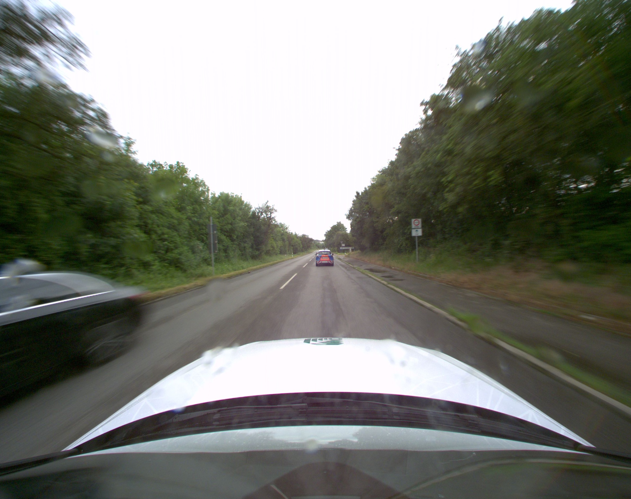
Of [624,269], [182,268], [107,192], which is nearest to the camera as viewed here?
[624,269]

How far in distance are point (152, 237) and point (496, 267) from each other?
17.8 m

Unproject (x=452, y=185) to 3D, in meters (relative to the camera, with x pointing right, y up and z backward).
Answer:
(4.62, 2.14, -8.22)

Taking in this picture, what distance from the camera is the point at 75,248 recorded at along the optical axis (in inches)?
377

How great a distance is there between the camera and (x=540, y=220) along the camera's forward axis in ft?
26.1

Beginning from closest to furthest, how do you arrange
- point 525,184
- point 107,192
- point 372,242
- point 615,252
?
point 615,252
point 525,184
point 107,192
point 372,242

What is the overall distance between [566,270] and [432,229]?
32.8 feet

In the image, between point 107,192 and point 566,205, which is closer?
point 566,205

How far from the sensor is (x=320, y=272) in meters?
15.7

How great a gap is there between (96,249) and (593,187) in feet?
60.9

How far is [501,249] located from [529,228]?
1.16 meters

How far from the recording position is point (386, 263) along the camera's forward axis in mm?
18981

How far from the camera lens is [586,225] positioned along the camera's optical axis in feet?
20.9

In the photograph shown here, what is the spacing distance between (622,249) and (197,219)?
23.4 metres

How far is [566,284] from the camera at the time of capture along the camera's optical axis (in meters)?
5.19

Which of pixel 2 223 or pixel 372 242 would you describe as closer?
pixel 2 223

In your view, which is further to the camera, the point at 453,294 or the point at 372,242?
the point at 372,242

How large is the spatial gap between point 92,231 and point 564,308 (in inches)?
655

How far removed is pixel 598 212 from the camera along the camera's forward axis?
612 cm

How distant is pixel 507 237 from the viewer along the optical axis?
8.56m

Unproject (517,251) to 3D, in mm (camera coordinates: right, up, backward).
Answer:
(6757, -98, -8081)

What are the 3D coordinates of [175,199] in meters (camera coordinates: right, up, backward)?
(-12.66, 4.19, -20.71)

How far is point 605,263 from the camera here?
5632 mm
